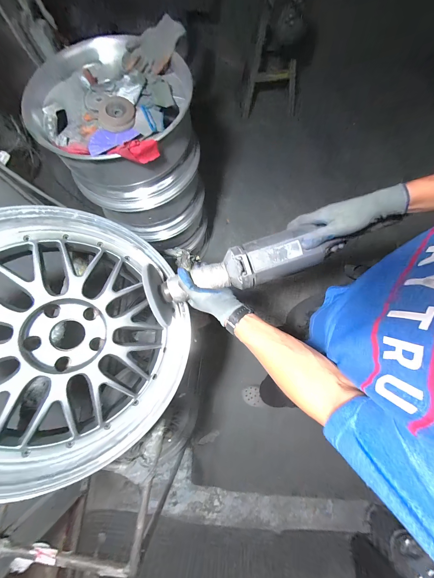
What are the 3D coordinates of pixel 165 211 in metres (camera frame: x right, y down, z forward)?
(-0.211, -0.318, 0.884)

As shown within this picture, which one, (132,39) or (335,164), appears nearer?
(132,39)

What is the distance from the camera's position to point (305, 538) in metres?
1.147

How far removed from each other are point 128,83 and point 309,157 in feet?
5.287

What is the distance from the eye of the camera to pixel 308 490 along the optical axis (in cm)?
104.5

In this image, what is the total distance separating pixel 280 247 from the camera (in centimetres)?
43.4

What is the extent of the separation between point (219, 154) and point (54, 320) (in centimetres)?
168.0

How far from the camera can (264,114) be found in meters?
1.530

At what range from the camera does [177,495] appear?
1.062 metres

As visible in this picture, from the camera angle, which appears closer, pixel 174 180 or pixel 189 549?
pixel 174 180

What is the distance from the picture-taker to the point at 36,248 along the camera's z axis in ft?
1.401

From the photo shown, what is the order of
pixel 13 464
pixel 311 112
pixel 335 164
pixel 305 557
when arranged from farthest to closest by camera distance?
pixel 335 164 > pixel 311 112 > pixel 305 557 > pixel 13 464

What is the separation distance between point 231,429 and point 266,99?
6.833 ft

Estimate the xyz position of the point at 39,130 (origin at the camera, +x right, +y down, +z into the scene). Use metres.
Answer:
(-0.507, -0.453, 0.614)

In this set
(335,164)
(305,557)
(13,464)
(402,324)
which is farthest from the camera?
(335,164)

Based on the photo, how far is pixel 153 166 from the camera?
0.682 meters

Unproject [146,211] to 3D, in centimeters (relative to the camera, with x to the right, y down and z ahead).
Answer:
(-26.5, -29.3, 81.2)

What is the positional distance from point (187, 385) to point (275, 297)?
69.6 centimetres

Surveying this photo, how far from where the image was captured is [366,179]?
70.18 inches

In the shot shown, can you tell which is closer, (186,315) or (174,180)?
(186,315)

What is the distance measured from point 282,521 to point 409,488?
1267 millimetres

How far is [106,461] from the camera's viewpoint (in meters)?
0.414

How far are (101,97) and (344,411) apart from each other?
909 millimetres
